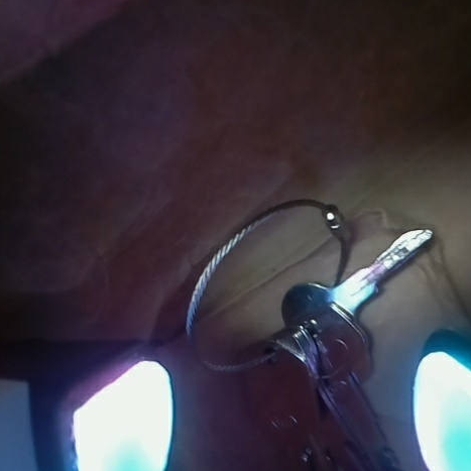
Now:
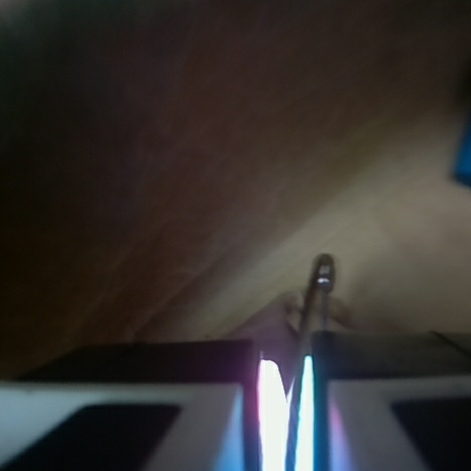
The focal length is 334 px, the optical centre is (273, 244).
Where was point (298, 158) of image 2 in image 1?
[387, 44]
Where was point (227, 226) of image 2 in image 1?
[298, 130]
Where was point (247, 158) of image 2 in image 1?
[324, 35]
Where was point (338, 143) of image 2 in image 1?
[438, 28]
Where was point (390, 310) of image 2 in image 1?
out of view
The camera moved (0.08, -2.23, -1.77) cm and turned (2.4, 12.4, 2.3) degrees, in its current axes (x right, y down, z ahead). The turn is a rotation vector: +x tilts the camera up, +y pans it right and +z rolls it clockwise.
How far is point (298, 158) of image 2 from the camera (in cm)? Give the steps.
In image 1: (387, 44)
Lens distortion: too large to triangulate
Depth ~ 11.1 cm
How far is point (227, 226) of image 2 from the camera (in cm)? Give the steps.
In image 1: (298, 130)
Lens distortion: small
With the camera's turn undone = (298, 130) rotated by (-2.4, -12.4, -2.3) degrees = (221, 145)
Parallax in y = 145 - 226 = -81 px
Pixels from centre = 145 - 244 = -99 px
Depth = (focal length * move down - pixels from centre * move ahead) / parallax = (334 * (-2.23) - (-99) * (-1.77)) / (-81) = (-744.82 - 175.23) / (-81) = -920.05 / (-81) = 11.4 cm
